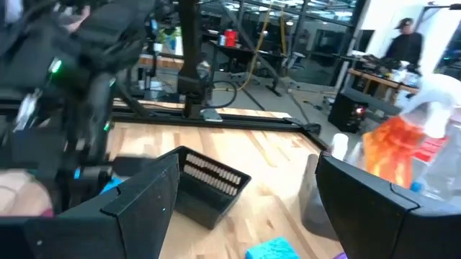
vector from the fingertips to the darker blue sponge, camera axes (x right, y down, z forward), in centimeters?
Answer: (5.5, 15.0, 21.5)
